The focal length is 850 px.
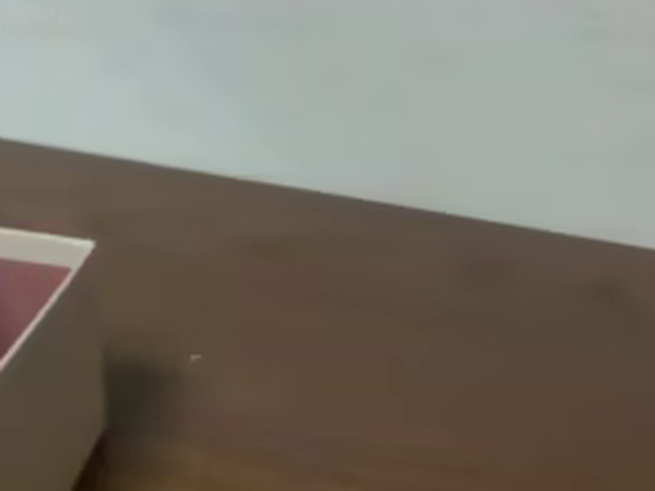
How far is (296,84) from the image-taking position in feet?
1.94

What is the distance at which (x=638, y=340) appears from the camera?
1.571 ft

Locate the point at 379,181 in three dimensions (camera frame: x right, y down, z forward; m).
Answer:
(0.039, -0.045, 0.608)

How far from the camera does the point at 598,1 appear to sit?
1.716 feet

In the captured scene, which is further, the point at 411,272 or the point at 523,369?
the point at 411,272

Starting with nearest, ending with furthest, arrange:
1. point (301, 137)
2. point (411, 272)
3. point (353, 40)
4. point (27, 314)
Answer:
1. point (27, 314)
2. point (411, 272)
3. point (353, 40)
4. point (301, 137)

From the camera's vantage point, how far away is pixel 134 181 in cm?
61.4

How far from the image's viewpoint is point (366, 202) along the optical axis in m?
0.62

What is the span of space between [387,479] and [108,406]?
132 mm

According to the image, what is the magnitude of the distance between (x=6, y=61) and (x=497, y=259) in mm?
374

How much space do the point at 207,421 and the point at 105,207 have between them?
0.23 meters

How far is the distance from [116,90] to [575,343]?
36.5cm

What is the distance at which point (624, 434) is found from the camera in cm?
40.0

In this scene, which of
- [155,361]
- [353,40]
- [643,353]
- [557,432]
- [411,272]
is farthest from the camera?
[353,40]

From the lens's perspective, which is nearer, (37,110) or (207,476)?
(207,476)

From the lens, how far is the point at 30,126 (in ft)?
2.13

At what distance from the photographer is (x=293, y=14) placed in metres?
0.57

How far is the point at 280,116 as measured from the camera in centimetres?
60.3

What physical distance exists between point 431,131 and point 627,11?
14.6 centimetres

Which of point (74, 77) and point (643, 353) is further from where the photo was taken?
point (74, 77)

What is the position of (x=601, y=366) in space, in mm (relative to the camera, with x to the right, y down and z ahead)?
(151, 67, 453)

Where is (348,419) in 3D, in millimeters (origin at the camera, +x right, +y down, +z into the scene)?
(10, 82, 394)

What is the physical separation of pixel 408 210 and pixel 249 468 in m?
0.29
